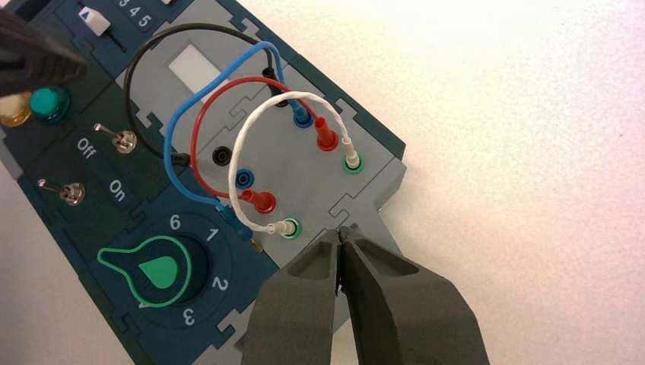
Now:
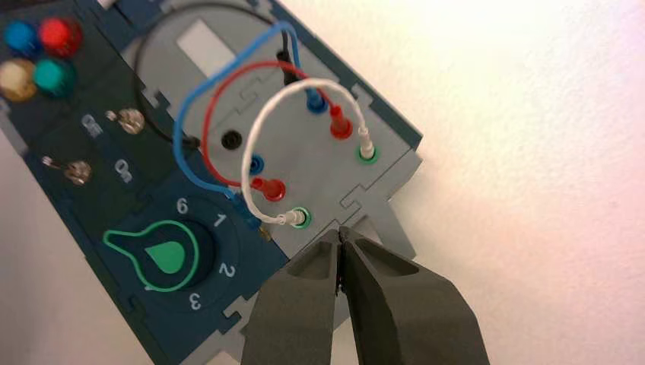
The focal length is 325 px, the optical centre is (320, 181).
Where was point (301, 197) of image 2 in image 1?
[291, 208]
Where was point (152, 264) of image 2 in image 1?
[145, 280]
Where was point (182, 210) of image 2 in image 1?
[175, 226]
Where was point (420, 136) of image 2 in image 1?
[404, 144]
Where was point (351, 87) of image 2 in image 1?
[335, 102]
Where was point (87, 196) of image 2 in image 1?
[81, 216]
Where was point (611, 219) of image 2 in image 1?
[596, 219]
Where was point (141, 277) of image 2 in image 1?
[135, 293]
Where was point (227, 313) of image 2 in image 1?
[221, 327]
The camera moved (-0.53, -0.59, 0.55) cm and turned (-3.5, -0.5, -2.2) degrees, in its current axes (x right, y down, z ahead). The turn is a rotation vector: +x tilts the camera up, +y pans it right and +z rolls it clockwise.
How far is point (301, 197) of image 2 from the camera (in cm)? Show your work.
Match in image 1: (291, 208)
Lens distortion: small
With the camera's turn undone = (291, 208) rotated by (3.5, 0.5, 2.2) degrees = (293, 187)
Shift in y = 187 - 197 = -10 px
Pixels from centre = 187 - 181 = 6 px
Depth = (focal length · move down - pixels from centre · move ahead) / shift = (325 · (-0.59) - 6 · 0.55) / (-10) = (-191.75 - 3.3) / (-10) = -195.05 / (-10) = 19.5 cm
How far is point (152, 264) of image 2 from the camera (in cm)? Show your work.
Match in image 1: (145, 280)
Lens distortion: small
With the camera's turn undone = (145, 280) rotated by (3.5, 0.5, 2.2) degrees = (148, 252)
Shift in y = 252 - 264 = -12 px
Pixels from centre = 252 - 181 = 71 px
Depth = (focal length · move down - pixels from centre · move ahead) / shift = (325 · (-0.59) - 71 · 0.55) / (-12) = (-191.75 - 39.05) / (-12) = -230.8 / (-12) = 19.2 cm
